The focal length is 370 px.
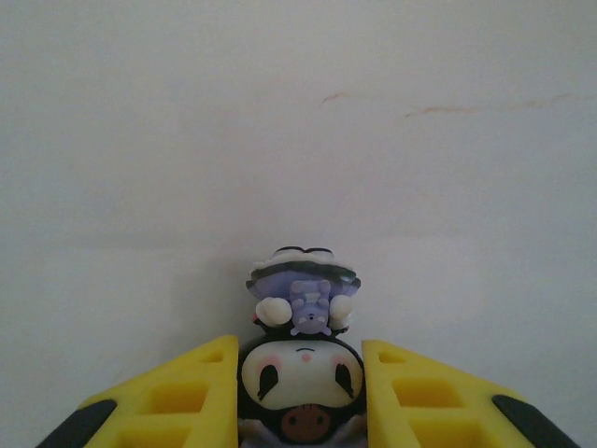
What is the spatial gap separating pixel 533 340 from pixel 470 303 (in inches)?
1.12

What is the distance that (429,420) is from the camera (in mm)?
58

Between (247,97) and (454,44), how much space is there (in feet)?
0.293

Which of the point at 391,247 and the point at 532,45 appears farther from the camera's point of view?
the point at 532,45

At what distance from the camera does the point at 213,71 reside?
0.126m

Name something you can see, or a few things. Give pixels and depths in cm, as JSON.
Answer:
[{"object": "dark white-faced figurine", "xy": [302, 369], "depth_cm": 7.8}]

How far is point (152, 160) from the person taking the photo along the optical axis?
0.117 m

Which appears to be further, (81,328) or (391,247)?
(391,247)

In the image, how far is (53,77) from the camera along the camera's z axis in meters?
0.115

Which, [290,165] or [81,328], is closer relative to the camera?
[81,328]

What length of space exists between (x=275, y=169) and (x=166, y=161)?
0.035 m

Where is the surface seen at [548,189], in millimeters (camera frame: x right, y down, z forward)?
(101, -14, 147)

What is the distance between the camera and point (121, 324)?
0.356 feet

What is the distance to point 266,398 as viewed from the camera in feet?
0.246

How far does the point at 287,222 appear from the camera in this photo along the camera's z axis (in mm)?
123

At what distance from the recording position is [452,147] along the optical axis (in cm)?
14.1

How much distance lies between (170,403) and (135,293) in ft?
0.157

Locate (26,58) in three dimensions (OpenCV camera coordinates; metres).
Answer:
(-0.086, -0.052, 0.115)
